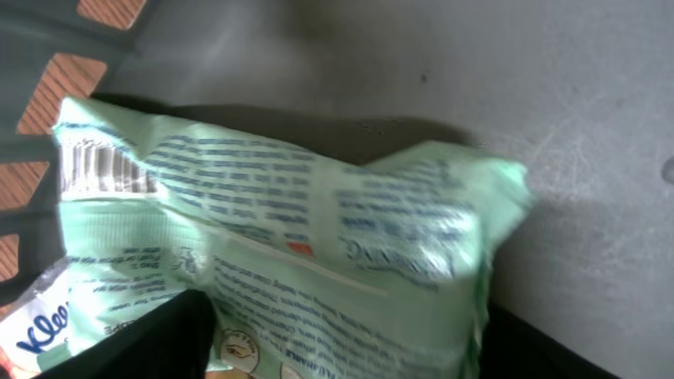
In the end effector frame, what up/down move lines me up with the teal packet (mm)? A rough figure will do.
About 20 millimeters up.
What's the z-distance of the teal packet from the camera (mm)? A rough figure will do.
It's roughly 87 millimeters from the lens.
